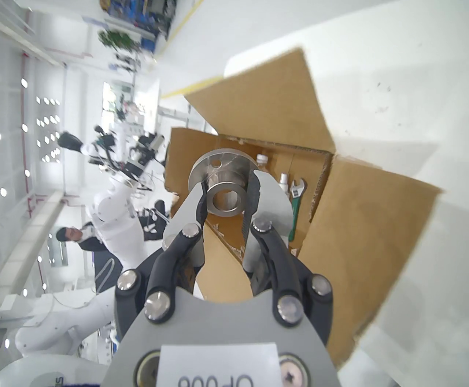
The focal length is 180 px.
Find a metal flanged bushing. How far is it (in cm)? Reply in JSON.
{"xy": [225, 169], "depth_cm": 12.8}
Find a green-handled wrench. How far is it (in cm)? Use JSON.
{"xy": [297, 191], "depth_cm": 41.3}
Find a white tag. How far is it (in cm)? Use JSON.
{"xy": [244, 364], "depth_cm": 4.7}
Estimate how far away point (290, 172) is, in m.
0.438
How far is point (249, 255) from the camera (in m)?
0.090
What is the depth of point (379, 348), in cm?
25.9
